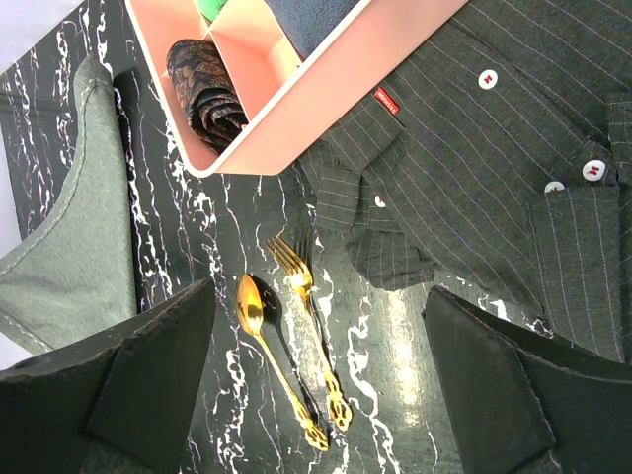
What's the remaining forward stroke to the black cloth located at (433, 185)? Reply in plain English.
Ignoring sideways offset, the black cloth located at (433, 185) is ahead of the fingertips along the approach axis by 12.7cm.

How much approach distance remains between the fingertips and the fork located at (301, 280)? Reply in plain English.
In the gripper's forward direction, the gap from the tips to the fork located at (301, 280) measures 13.9cm.

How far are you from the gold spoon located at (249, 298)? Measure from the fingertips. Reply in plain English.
From the end effector fingertips to the gold spoon located at (249, 298) it is 28.8cm.

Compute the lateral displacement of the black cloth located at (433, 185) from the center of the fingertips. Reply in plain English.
The arm's lateral step to align the jaws with the black cloth located at (433, 185) is 8.3cm right.

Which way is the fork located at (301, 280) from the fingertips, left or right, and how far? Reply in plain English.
The lateral move that lines the hand up with the fork located at (301, 280) is 1.6cm left.

